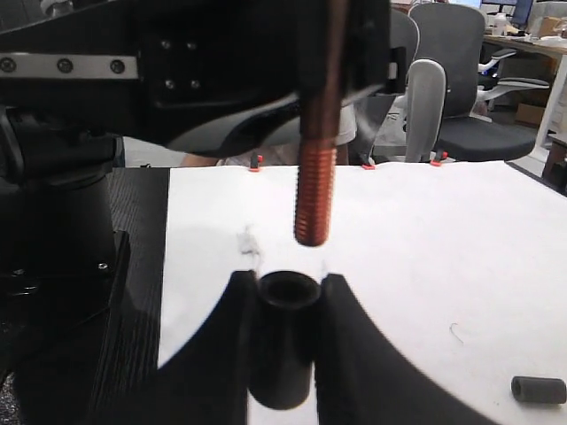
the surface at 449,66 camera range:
79.4 inches
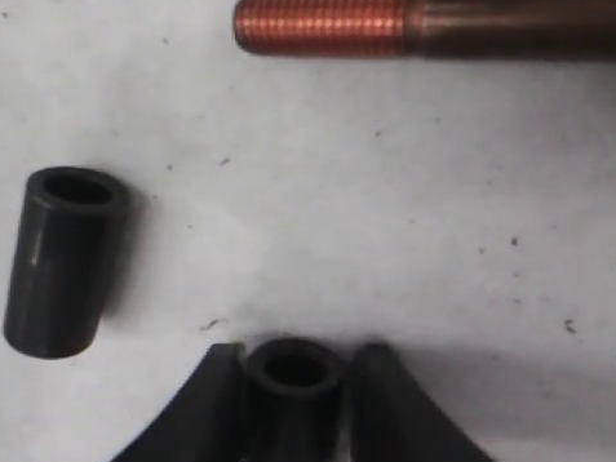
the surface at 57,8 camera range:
4.4 inches
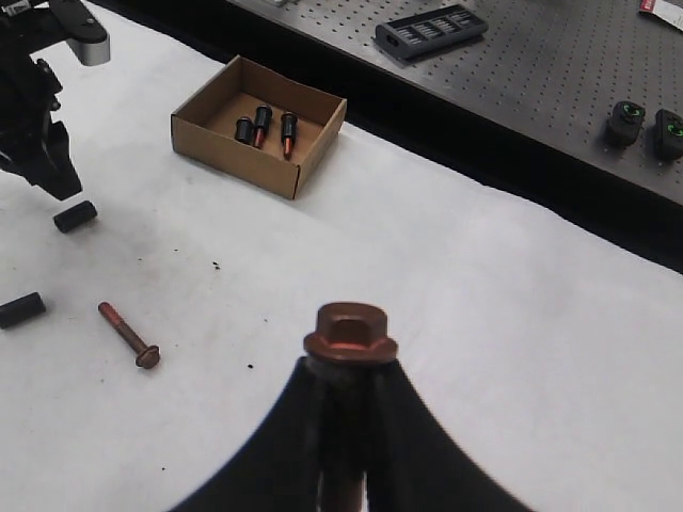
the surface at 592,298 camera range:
22.9 inches
